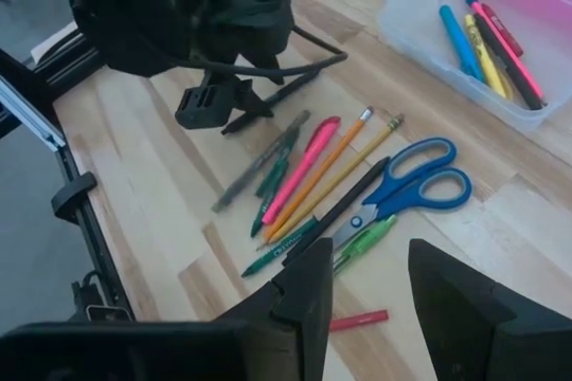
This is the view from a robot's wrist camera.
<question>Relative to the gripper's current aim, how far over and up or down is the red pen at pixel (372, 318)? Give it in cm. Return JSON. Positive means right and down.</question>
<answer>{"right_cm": 1.7, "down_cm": 13.9}</answer>
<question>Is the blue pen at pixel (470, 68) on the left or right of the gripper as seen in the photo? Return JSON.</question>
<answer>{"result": "right"}</answer>
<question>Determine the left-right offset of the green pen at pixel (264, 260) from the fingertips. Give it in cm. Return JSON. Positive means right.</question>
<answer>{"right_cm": -8.1}</answer>
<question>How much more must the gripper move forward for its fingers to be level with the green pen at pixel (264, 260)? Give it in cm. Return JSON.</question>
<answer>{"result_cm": 18.5}</answer>
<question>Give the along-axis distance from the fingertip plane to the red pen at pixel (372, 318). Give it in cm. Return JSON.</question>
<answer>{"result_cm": 13.1}</answer>
